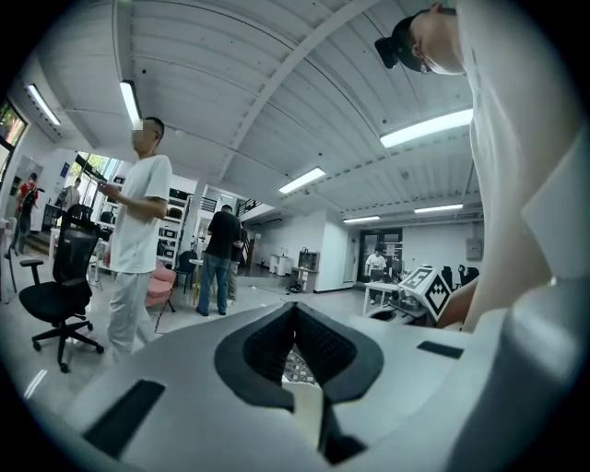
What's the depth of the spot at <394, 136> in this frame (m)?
It's 1.20 metres away.
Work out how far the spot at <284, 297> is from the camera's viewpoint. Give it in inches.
The camera is 136 inches from the spot at <284, 297>.
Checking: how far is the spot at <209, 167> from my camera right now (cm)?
Roughly 289 centimetres.
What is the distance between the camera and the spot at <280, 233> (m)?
The camera is 5.98 metres from the spot at <280, 233>.
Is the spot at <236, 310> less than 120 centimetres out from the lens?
No.
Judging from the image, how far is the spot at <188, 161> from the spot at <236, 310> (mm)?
3457 millimetres or so.
